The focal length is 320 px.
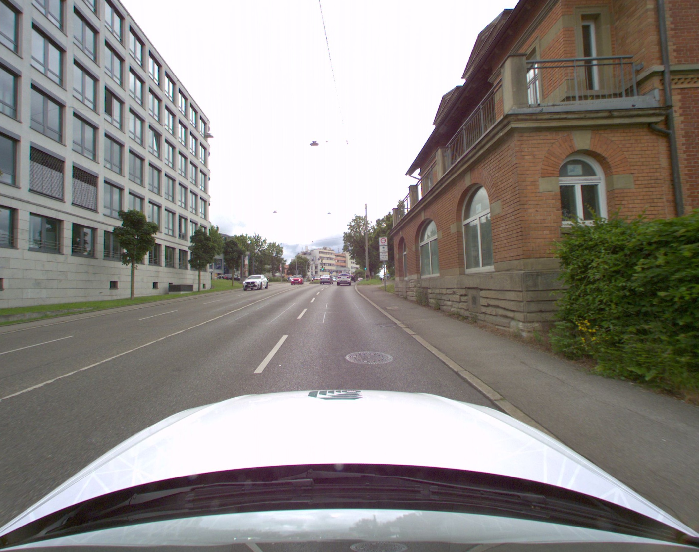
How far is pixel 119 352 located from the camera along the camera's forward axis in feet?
20.7

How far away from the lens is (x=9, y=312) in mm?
12585

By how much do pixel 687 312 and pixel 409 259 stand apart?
41.7 feet

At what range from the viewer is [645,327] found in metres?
4.23

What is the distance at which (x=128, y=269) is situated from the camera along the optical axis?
78.9 ft

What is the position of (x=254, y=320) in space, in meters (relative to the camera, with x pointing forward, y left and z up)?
(10.56, 3.18, -1.44)

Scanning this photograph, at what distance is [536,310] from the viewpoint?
260 inches

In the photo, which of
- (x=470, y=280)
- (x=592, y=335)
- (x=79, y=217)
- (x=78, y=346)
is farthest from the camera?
(x=79, y=217)

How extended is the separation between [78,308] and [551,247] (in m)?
18.9

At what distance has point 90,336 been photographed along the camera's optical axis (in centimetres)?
837

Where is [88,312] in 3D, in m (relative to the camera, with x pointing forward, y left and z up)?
(14.60, 12.47, -1.70)

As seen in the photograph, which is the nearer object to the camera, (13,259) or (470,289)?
(470,289)

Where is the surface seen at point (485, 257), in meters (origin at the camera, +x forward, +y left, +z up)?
(8.93, -3.66, 0.52)

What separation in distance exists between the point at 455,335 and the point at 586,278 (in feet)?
8.90

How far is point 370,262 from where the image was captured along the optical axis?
54995 millimetres

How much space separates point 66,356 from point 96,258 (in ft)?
60.7

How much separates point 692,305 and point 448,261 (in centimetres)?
734

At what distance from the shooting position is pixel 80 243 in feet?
63.6

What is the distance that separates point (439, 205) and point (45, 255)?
68.0ft

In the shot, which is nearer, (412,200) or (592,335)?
(592,335)

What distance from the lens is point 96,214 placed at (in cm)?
2069

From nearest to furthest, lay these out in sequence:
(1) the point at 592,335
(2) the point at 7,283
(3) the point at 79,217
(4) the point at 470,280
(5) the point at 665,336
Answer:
1. (5) the point at 665,336
2. (1) the point at 592,335
3. (4) the point at 470,280
4. (2) the point at 7,283
5. (3) the point at 79,217

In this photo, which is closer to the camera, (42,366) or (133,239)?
(42,366)
